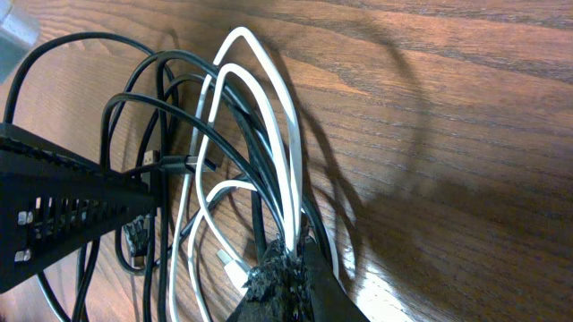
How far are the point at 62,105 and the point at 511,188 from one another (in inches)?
17.29

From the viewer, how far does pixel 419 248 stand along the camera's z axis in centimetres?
10.2

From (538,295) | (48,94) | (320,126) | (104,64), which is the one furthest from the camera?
(48,94)

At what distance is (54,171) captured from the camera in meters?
0.135

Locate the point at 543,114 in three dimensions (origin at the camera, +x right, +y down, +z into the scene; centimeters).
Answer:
(7.8, -1.3, 8.7)

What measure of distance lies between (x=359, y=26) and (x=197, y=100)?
0.363 feet

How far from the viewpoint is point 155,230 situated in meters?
0.190

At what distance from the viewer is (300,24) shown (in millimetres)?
147

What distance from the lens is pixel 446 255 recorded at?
97mm

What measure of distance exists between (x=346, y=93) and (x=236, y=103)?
0.058 metres

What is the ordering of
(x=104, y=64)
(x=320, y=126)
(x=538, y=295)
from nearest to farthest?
(x=538, y=295) < (x=320, y=126) < (x=104, y=64)

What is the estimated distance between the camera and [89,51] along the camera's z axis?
0.322 meters

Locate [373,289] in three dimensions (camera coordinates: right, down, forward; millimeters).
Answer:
(34, 49, 109)

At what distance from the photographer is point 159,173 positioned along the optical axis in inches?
7.63

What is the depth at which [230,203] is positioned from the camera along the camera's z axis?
0.160m

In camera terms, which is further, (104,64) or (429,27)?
(104,64)

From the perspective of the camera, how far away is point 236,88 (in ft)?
0.550

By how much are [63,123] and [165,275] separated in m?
0.275

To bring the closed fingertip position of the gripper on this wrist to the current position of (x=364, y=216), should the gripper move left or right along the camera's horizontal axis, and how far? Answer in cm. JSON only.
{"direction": "right", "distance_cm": 3.2}

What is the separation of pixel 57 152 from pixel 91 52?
0.222 m

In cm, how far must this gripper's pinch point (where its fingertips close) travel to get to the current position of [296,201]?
2.3

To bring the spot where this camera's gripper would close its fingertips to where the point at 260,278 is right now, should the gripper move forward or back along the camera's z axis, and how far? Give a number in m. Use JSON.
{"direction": "back", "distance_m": 0.025}

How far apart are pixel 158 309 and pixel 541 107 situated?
8.10 inches

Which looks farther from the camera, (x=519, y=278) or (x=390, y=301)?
(x=390, y=301)

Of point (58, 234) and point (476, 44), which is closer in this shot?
point (476, 44)

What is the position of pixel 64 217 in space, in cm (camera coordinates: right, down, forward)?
(-11.2, 3.0, 14.7)

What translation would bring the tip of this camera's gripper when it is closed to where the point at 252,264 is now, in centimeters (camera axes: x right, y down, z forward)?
(-1.5, 1.8, 5.1)
